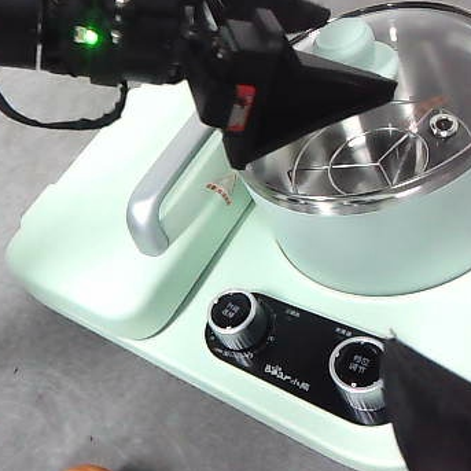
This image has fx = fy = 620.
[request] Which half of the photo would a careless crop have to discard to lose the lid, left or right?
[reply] Right
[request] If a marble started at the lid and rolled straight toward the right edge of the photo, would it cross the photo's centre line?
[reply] No
